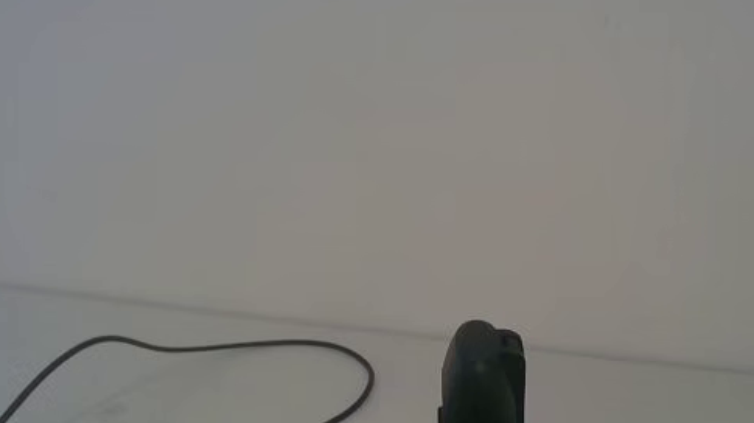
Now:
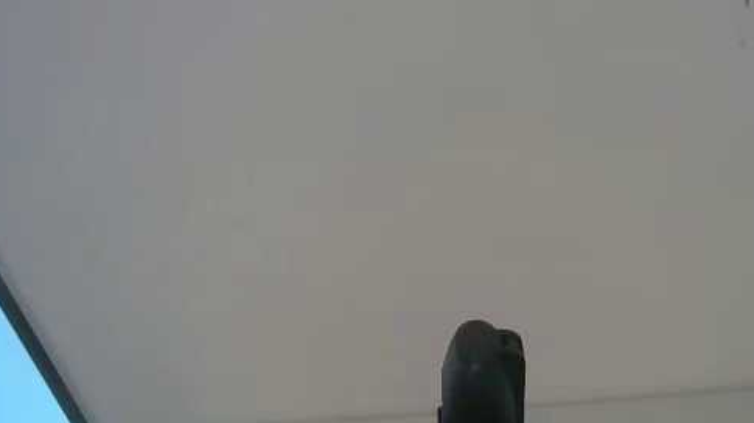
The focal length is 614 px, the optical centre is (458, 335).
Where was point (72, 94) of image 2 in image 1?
out of view
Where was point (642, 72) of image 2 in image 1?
[520, 12]
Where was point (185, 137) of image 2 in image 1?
out of view
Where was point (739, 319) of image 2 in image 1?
[547, 280]
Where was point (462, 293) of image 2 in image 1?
[293, 187]
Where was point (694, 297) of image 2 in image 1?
[514, 249]
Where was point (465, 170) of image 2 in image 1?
[325, 56]
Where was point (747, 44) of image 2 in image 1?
[616, 18]
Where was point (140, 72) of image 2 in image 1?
out of view
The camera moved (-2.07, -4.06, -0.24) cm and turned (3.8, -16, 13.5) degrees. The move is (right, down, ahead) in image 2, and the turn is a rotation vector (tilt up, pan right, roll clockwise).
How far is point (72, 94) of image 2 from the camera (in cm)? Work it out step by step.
Same point in image 1: out of view, so can't triangulate
Estimated depth ~ 70.4 cm
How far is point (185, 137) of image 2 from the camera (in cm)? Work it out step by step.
Same point in image 1: out of view, so can't triangulate
Estimated depth ~ 67.9 cm
